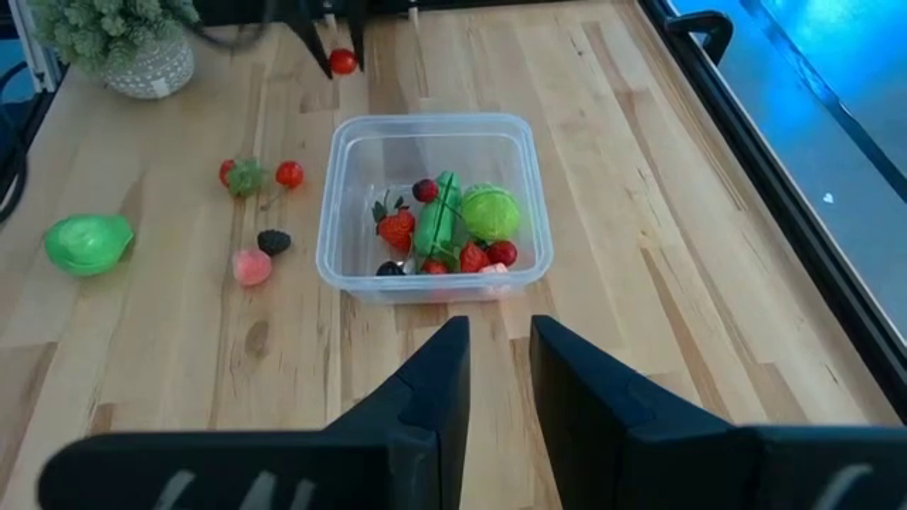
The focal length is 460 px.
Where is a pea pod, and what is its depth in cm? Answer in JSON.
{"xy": [432, 238], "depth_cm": 37.6}
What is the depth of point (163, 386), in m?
0.342
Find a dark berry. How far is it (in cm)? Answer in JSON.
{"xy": [272, 238], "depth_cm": 39.0}
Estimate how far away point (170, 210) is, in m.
0.428
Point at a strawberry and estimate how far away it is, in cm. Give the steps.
Position in the image: (394, 227)
Opposite edges: (375, 229), (414, 222)
Size in pixels = sqrt((414 - 375)^2 + (229 - 222)^2) = 40 px
Real size: about 3.4 cm
Distance = focal length * real size / size in pixels = 460 * 3.4 / 40 = 39.1 cm
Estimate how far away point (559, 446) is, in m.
0.083
